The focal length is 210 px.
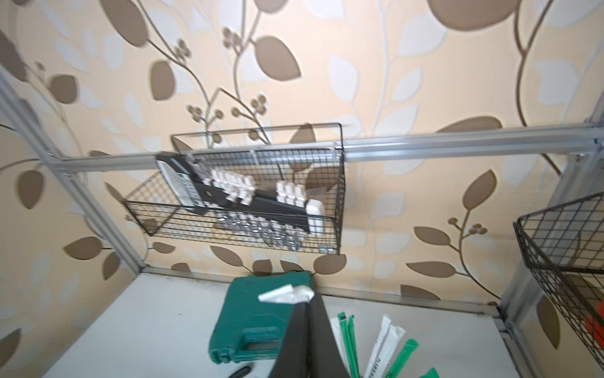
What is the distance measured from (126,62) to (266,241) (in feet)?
1.432

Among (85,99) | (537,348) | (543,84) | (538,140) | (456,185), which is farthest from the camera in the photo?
(85,99)

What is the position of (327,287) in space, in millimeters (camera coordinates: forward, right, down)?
(632, 62, 285)

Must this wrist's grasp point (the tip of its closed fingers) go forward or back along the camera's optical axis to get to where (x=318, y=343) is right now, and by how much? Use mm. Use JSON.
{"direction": "back", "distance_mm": 28}

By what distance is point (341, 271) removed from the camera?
23.06 inches

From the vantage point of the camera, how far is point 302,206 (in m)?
0.286

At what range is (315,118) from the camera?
1.287 feet

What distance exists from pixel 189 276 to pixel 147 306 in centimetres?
13.6

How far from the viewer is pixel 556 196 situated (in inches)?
14.24

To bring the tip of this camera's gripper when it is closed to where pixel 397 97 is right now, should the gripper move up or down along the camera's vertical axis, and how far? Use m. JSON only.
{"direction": "up", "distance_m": 0.185}

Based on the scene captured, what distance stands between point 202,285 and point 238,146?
52.3 centimetres

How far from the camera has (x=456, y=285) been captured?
0.512 meters

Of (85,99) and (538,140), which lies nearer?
(538,140)

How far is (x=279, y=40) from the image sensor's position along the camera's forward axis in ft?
1.125

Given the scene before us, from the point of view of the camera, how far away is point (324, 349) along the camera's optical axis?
65mm

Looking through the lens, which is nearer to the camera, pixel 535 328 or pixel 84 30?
pixel 84 30

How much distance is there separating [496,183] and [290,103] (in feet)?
1.302

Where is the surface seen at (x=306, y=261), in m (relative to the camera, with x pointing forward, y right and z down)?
(0.599, -0.002, 0.200)

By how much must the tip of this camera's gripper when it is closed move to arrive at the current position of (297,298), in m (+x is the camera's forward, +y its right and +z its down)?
(0.372, -0.021, 0.183)

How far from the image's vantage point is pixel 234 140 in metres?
0.454

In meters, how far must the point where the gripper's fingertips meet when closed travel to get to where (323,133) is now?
0.340

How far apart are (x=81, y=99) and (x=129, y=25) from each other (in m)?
0.247

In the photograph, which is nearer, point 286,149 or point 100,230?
point 286,149

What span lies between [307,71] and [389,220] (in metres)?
0.329

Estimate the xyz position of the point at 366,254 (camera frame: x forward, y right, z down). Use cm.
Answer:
(53.3, 15.1, 16.2)

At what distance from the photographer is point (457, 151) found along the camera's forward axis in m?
0.357

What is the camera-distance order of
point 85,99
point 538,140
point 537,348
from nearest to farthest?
point 538,140, point 537,348, point 85,99
